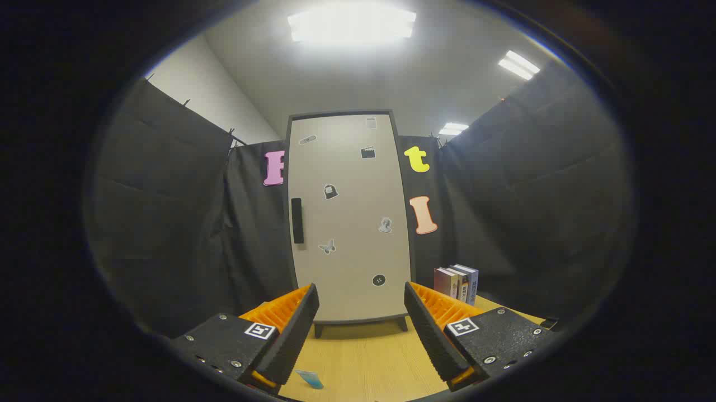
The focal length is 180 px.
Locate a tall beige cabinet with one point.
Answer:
(349,217)

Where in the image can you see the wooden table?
(363,352)

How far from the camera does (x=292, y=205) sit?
457mm

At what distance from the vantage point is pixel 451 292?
474 millimetres

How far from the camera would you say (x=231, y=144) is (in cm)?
106.2

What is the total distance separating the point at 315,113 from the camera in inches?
20.39

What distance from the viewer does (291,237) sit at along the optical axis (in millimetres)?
448

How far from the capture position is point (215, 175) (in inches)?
35.41

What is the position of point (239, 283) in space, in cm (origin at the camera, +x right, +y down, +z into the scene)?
(-83.9, 62.9, 88.1)

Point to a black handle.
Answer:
(297,220)

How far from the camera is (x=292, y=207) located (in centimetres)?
45.6

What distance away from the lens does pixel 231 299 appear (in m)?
0.753
